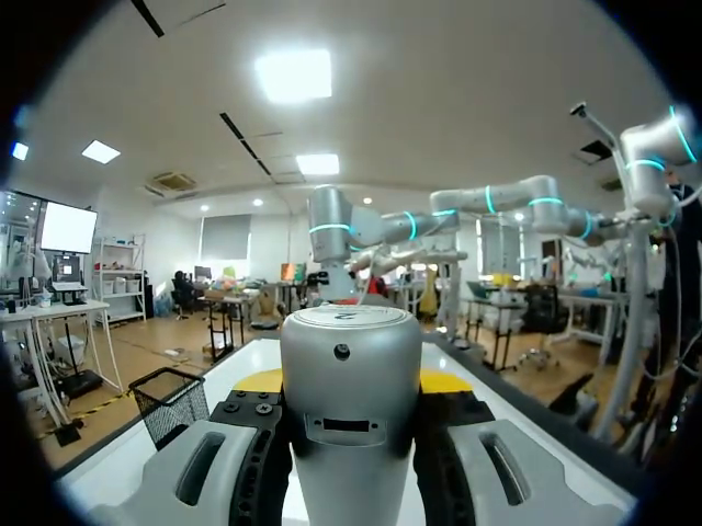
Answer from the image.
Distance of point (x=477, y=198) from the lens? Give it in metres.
About 0.71 m from the camera.
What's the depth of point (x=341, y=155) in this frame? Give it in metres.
Close to 2.96 m.
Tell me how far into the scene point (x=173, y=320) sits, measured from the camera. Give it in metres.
That's 3.50 m.
